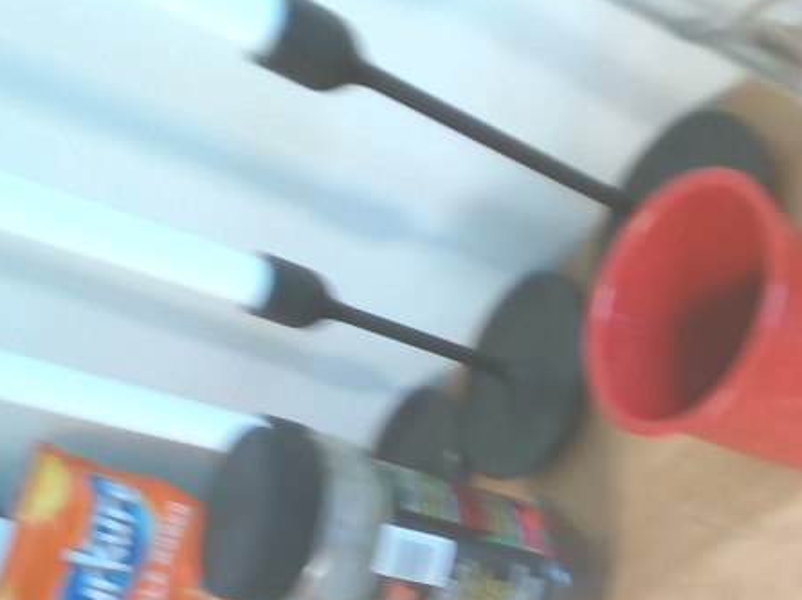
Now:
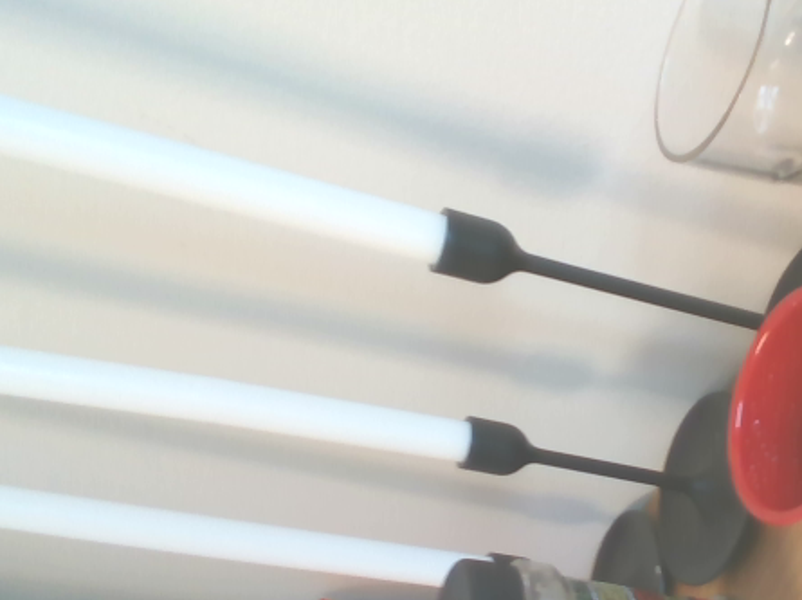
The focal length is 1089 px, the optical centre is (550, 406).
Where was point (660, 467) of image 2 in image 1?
[472, 344]
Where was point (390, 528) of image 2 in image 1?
[142, 373]
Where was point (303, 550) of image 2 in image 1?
[33, 388]
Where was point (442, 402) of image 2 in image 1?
[231, 230]
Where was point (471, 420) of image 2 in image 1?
[270, 259]
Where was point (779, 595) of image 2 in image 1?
[595, 501]
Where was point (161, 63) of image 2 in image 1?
out of view
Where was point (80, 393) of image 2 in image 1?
out of view
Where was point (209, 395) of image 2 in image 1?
out of view
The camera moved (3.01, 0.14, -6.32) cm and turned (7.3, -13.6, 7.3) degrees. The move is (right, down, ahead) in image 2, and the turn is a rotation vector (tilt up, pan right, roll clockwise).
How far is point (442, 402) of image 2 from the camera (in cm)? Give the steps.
Match in image 1: (231, 230)
Lens distortion: small
Without the rotation = (231, 230) rotated by (-7.3, 13.6, -7.3) degrees = (490, 398)
Shift in x = 490 - 442 = 48 px
Pixels from centre = 490 - 550 = -60 px
Depth = (focal length · move right - pixels from centre · move ahead) / shift = (1089 · 3.01 - (-60) · (-6.32)) / 48 = (3277.89 - 379.2) / 48 = 2898.69 / 48 = 60.4 cm
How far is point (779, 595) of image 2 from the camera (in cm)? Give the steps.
Match in image 1: (595, 501)
Lens distortion: small
Without the rotation = (595, 501) rotated by (-7.3, 13.6, -7.3) degrees = (887, 626)
Shift in x = 887 - 779 = 108 px
Pixels from centre = 887 - 550 = 337 px
Depth = (focal length · move right - pixels from centre · move ahead) / shift = (1089 · 3.01 - 337 · (-6.32)) / 108 = (3277.89 - (-2129.84)) / 108 = 5407.73 / 108 = 50.1 cm
